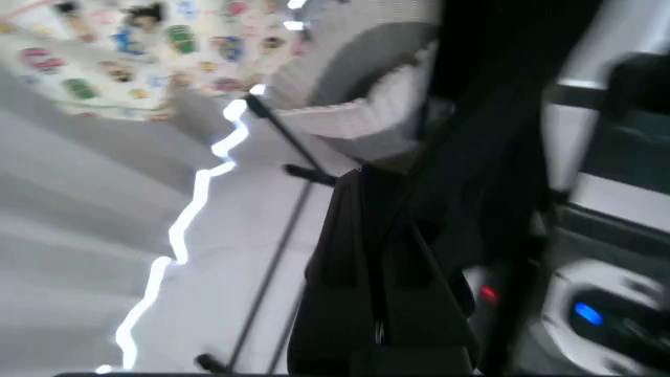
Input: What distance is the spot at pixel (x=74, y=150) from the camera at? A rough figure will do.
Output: Roughly 99cm from the viewpoint.
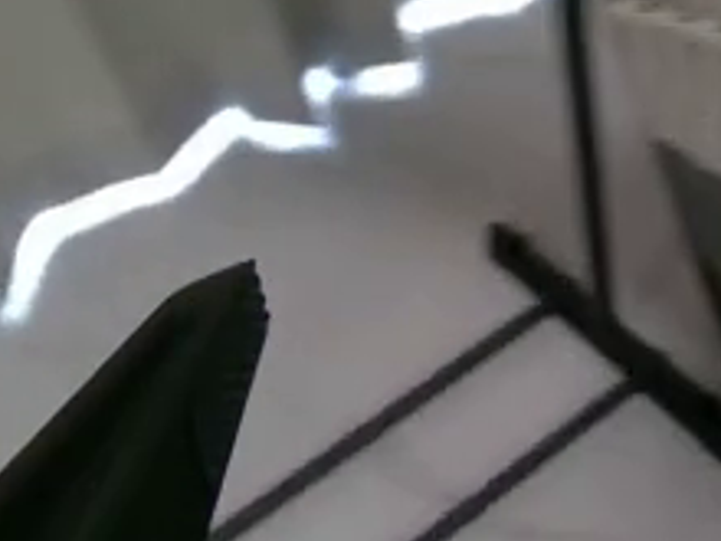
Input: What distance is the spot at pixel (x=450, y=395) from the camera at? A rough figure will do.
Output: Roughly 109cm from the viewpoint.
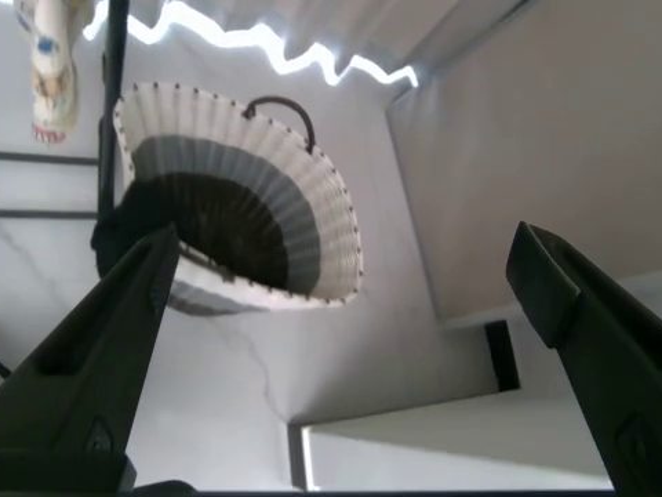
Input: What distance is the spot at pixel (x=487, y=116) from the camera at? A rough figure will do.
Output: Roughly 135cm from the viewpoint.
